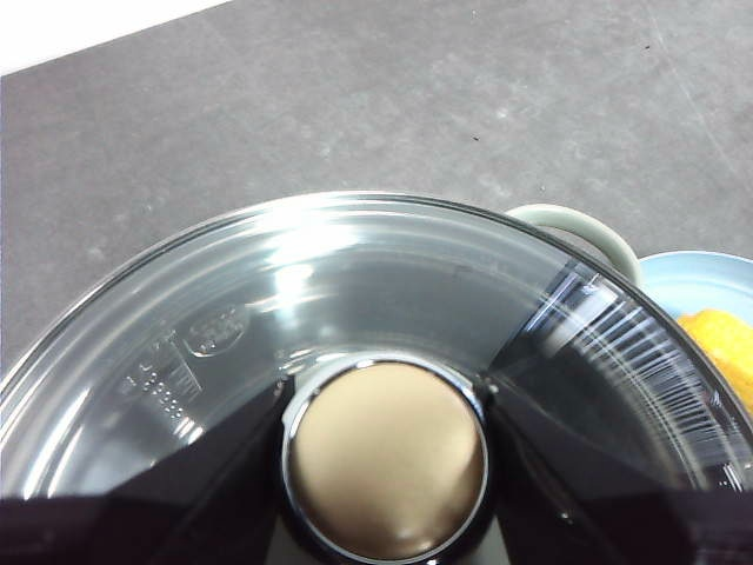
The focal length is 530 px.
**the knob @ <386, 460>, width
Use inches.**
1.3

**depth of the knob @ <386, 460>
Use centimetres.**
9.6

